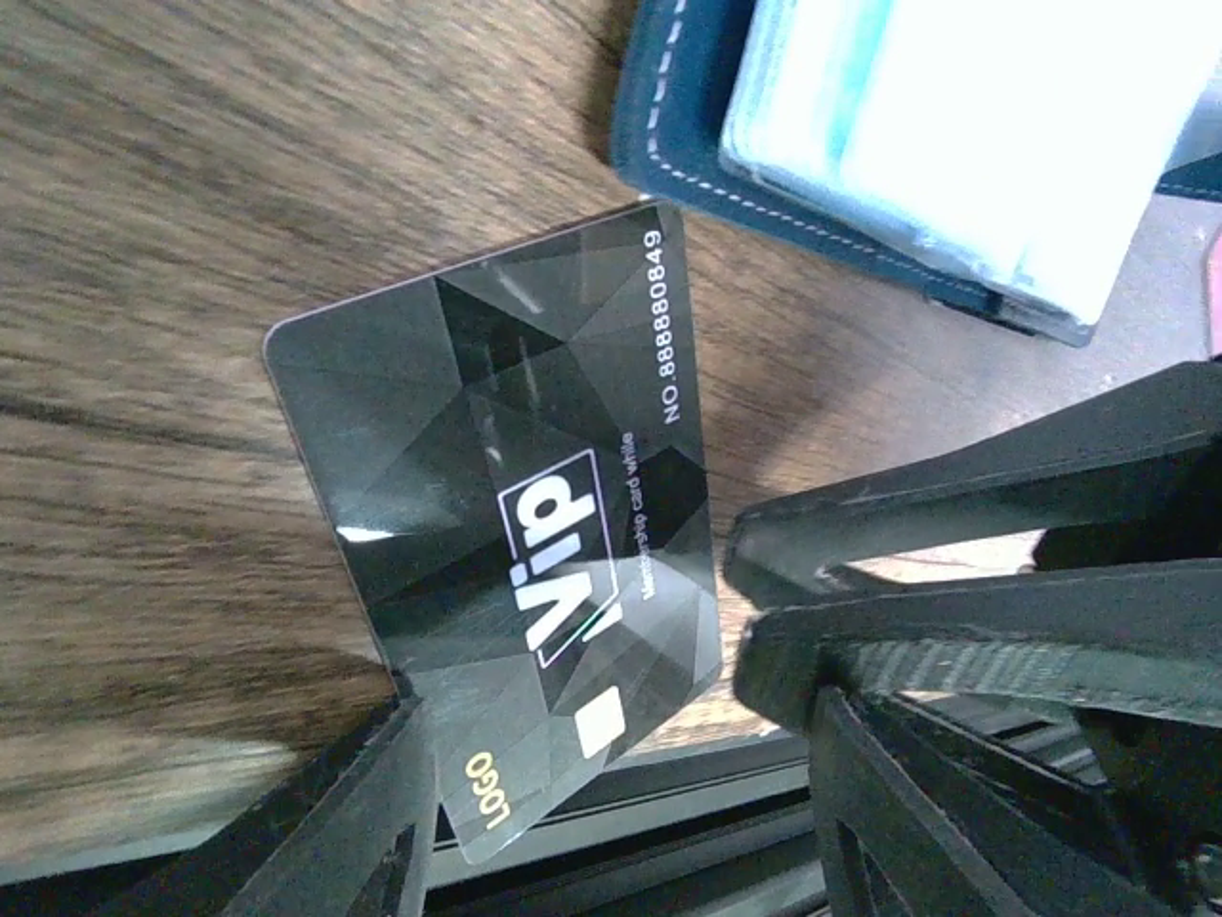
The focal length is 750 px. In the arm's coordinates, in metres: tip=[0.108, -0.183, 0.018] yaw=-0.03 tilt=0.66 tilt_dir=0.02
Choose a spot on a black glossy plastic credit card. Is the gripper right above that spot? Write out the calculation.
Black glossy plastic credit card: pixel (493, 411)
Where the gripper would land: (549, 669)
Error right in the image ~ -0.006 m
Error up in the image ~ 0.041 m
Image right, in the arm's axes = (cos(yaw), sin(yaw)) = (cos(-0.03), sin(-0.03)) = (1.000, -0.030)
Image up, in the arm's axes = (-sin(yaw), cos(yaw)) = (0.030, 1.000)
Move = error right * image right + error up * image up = -0.006 * (1.000, -0.030) + 0.041 * (0.030, 1.000) = (-0.005, 0.041) m
Target = tip + move = (0.108, -0.183) + (-0.005, 0.041) = (0.103, -0.142) m
Distance to move = sqrt((-0.005)**2 + 0.041**2) = 0.041 m
Lined up (within 0.02 m)? 0.041 >= 0.02, so no
